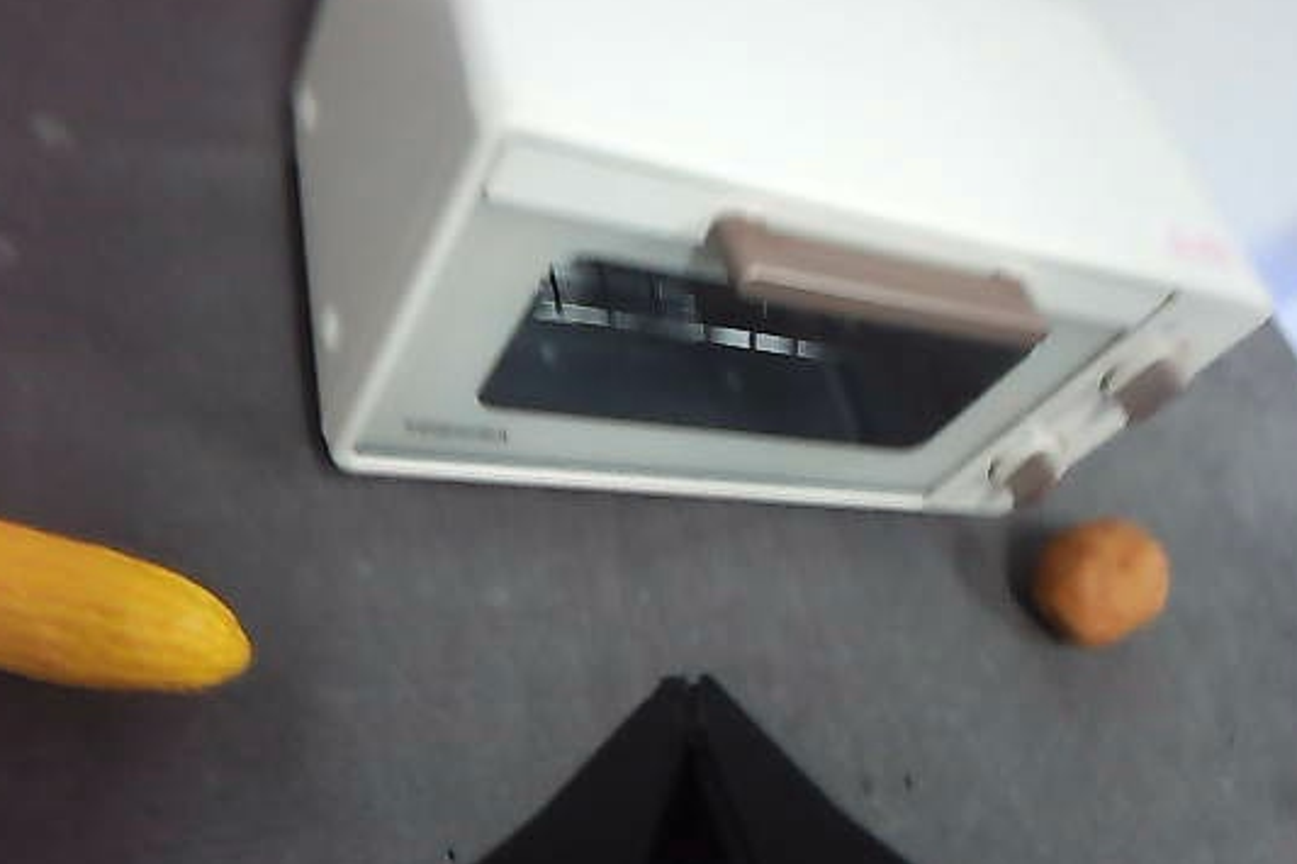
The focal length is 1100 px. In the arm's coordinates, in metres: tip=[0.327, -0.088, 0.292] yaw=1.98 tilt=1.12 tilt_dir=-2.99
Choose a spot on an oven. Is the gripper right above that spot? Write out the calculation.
Oven: at (767, 244)
Where the gripper would land: below the image
Gap right in the image ≈ 0.069 m
Gap up in the image ≈ 0.224 m
Image right, in the arm's axes = (cos(yaw), sin(yaw)) = (cos(1.98), sin(1.98)) = (-0.398, 0.917)
Image up, in the arm's axes = (-sin(yaw), cos(yaw)) = (-0.917, -0.398)
Move = gap right · image right + gap up · image up = 0.069 · (-0.398, 0.917) + 0.224 · (-0.917, -0.398) = (-0.233, -0.026) m
New position = tip + move = (0.327, -0.088) + (-0.233, -0.026) = (0.094, -0.114) m
Length of the move = √((-0.233)² + (-0.026)²) = 0.234 m
Lined up (within 0.02 m)? 0.234 ≥ 0.02, so no
